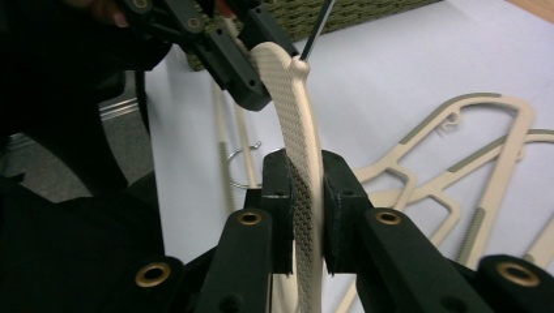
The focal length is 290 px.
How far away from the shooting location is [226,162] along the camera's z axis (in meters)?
0.27

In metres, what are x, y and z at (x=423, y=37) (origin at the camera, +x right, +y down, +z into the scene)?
(0.186, -0.151, 0.356)

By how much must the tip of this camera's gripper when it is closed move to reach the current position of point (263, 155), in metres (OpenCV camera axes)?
(-0.021, -0.007, 0.157)

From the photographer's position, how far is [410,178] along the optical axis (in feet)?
0.78

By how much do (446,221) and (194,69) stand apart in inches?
12.42

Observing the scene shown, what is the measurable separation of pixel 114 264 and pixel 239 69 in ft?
0.71

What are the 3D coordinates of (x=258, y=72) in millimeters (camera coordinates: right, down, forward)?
(-9, -42, 143)

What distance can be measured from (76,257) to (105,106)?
4.063 ft

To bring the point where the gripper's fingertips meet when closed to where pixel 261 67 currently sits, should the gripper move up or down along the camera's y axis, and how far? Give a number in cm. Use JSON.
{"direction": "up", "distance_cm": 4.9}

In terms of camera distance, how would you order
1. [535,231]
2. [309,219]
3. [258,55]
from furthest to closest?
[535,231]
[258,55]
[309,219]

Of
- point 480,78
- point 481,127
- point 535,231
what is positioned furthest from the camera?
point 480,78

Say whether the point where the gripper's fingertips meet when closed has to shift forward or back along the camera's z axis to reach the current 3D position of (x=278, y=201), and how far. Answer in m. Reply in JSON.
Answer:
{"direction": "back", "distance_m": 0.035}

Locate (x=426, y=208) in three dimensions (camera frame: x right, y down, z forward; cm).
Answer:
(11.8, 4.1, 22.3)

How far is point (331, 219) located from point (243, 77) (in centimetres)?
7.9

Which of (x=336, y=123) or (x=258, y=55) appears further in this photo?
(x=336, y=123)

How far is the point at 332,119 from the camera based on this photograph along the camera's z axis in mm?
288

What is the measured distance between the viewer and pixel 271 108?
1.001ft

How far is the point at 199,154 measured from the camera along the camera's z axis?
27.7 centimetres

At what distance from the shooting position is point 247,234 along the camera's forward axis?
64mm

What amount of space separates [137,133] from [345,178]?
47.71 inches

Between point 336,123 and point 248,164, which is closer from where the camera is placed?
point 248,164

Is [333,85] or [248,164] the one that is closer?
[248,164]

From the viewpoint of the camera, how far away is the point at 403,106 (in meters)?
0.29

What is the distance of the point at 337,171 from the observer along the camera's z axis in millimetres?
88

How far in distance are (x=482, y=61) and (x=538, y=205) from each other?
7.08 inches

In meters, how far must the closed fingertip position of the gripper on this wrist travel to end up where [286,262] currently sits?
0.04

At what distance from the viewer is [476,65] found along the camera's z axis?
315mm
